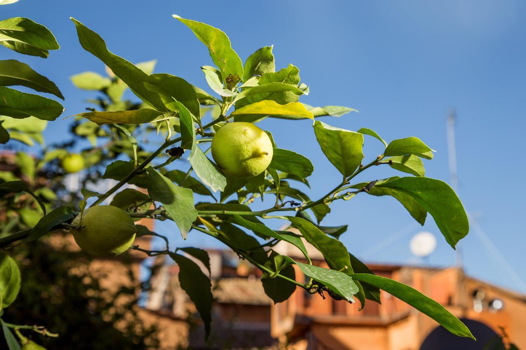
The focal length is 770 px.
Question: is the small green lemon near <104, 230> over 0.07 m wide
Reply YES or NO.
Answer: NO

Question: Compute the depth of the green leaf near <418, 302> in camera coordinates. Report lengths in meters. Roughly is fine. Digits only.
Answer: 0.67

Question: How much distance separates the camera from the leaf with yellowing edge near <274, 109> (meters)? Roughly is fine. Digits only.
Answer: 0.67

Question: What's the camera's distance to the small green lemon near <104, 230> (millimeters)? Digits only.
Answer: 711

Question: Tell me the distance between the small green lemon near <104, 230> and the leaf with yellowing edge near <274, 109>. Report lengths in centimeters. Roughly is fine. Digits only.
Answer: 20

